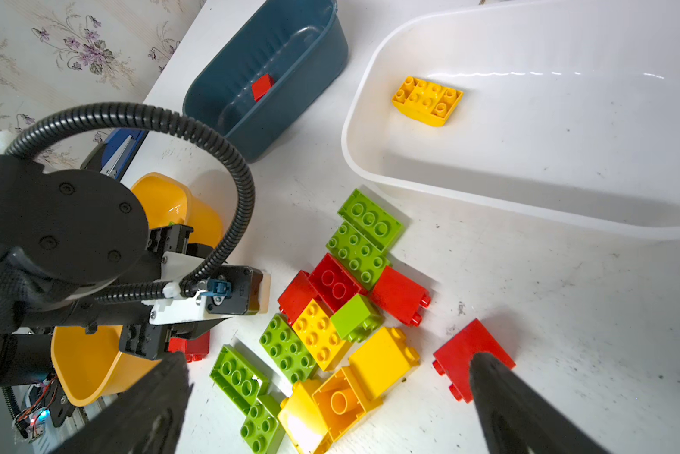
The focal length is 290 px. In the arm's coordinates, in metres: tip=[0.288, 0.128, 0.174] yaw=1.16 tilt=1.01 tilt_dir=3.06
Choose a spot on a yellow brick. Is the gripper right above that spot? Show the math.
Yellow brick: pixel (385, 358)
Where the gripper would land: (413, 359)
Error right in the picture ≈ -0.019 m
Error up in the picture ≈ 0.001 m
Picture right, in the arm's axes = (cos(yaw), sin(yaw)) = (cos(1.16), sin(1.16)) = (0.399, 0.917)
Picture up, in the arm's axes = (-sin(yaw), cos(yaw)) = (-0.917, 0.399)
Move = error right · picture right + error up · picture up = -0.019 · (0.399, 0.917) + 0.001 · (-0.917, 0.399) = (-0.008, -0.017) m
Target = tip + move = (0.288, 0.128) + (-0.008, -0.017) = (0.280, 0.111) m
Length of the move = √((-0.008)² + (-0.017)²) = 0.019 m
Lined up (within 0.02 m)? 0.019 < 0.02, so yes
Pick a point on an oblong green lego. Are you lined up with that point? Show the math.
Oblong green lego: pixel (379, 227)
Where the gripper would land: (413, 359)
Error right in the picture ≈ -0.021 m
Error up in the picture ≈ 0.103 m
Picture right, in the arm's axes = (cos(yaw), sin(yaw)) = (cos(1.16), sin(1.16)) = (0.399, 0.917)
Picture up, in the arm's axes = (-sin(yaw), cos(yaw)) = (-0.917, 0.399)
Move = error right · picture right + error up · picture up = -0.021 · (0.399, 0.917) + 0.103 · (-0.917, 0.399) = (-0.103, 0.022) m
Target = tip + move = (0.288, 0.128) + (-0.103, 0.022) = (0.185, 0.150) m
Length of the move = √((-0.103)² + 0.022²) = 0.105 m
Lined up (within 0.02 m)? 0.105 ≥ 0.02, so no
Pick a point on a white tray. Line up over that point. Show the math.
White tray: pixel (586, 133)
Where the gripper would land: (413, 359)
Error right in the picture ≈ 0.152 m
Error up in the picture ≈ 0.148 m
Picture right, in the arm's axes = (cos(yaw), sin(yaw)) = (cos(1.16), sin(1.16)) = (0.399, 0.917)
Picture up, in the arm's axes = (-sin(yaw), cos(yaw)) = (-0.917, 0.399)
Move = error right · picture right + error up · picture up = 0.152 · (0.399, 0.917) + 0.148 · (-0.917, 0.399) = (-0.075, 0.198) m
Target = tip + move = (0.288, 0.128) + (-0.075, 0.198) = (0.213, 0.326) m
Length of the move = √((-0.075)² + 0.198²) = 0.212 m
Lined up before moving (within 0.02 m)? 0.212 ≥ 0.02, so no
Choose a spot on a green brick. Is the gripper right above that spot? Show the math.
Green brick: pixel (285, 348)
Where the gripper would land: (413, 359)
Error right in the picture ≈ -0.124 m
Error up in the picture ≈ 0.008 m
Picture right, in the arm's axes = (cos(yaw), sin(yaw)) = (cos(1.16), sin(1.16)) = (0.399, 0.917)
Picture up, in the arm's axes = (-sin(yaw), cos(yaw)) = (-0.917, 0.399)
Move = error right · picture right + error up · picture up = -0.124 · (0.399, 0.917) + 0.008 · (-0.917, 0.399) = (-0.057, -0.111) m
Target = tip + move = (0.288, 0.128) + (-0.057, -0.111) = (0.231, 0.017) m
Length of the move = √((-0.057)² + (-0.111)²) = 0.125 m
Lined up (within 0.02 m)? 0.125 ≥ 0.02, so no
